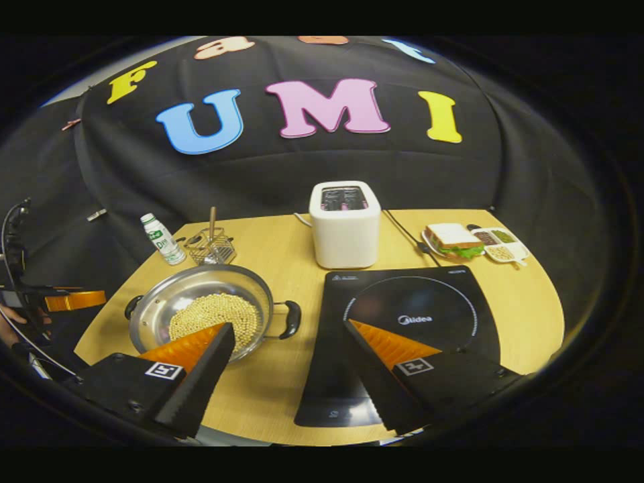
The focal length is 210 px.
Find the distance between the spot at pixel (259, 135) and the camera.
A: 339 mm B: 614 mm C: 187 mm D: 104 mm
B
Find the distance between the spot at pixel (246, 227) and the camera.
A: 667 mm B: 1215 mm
A
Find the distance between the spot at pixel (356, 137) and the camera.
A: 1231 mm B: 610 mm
B
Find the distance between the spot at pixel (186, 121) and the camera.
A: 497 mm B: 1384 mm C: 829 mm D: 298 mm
A
